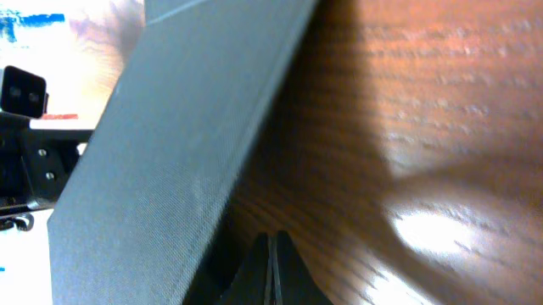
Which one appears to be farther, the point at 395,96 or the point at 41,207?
the point at 41,207

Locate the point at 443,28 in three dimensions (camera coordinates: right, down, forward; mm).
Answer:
(43, -30, 67)

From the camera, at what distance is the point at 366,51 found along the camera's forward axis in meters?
0.08

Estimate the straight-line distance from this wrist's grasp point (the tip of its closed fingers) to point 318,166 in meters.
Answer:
0.04

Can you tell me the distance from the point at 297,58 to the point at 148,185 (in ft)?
0.26

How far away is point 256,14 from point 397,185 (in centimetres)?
8.1

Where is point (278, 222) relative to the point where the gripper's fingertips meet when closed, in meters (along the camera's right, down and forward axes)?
(0.005, -0.003, 0.030)

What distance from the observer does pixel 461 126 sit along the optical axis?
0.07 m

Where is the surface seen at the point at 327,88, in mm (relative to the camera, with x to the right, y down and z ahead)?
(21, -22, 96)

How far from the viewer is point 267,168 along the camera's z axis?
126 millimetres

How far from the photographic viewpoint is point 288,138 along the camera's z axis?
114 mm

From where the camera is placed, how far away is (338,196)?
0.319ft

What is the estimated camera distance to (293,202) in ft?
0.38

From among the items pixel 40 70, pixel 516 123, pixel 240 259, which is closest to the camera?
pixel 516 123

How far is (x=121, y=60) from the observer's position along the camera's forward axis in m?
0.31

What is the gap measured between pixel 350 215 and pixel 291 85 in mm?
54

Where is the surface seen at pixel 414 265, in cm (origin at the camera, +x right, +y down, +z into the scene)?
(4.2, 3.3, 7.9)

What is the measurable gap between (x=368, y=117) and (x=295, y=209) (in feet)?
0.16

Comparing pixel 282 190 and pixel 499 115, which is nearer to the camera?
pixel 499 115

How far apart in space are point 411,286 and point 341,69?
70 millimetres

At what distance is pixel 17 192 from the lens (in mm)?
221

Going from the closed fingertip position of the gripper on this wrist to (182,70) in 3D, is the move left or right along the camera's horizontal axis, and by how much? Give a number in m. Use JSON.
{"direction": "left", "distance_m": 0.042}

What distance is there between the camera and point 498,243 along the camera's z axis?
0.208ft

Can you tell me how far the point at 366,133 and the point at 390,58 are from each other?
0.02 m

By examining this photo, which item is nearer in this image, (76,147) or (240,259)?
(240,259)

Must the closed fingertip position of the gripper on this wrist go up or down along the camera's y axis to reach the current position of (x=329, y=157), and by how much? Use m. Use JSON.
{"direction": "up", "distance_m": 0.033}

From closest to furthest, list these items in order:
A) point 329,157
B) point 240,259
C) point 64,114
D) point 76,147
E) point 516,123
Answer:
1. point 516,123
2. point 329,157
3. point 240,259
4. point 76,147
5. point 64,114
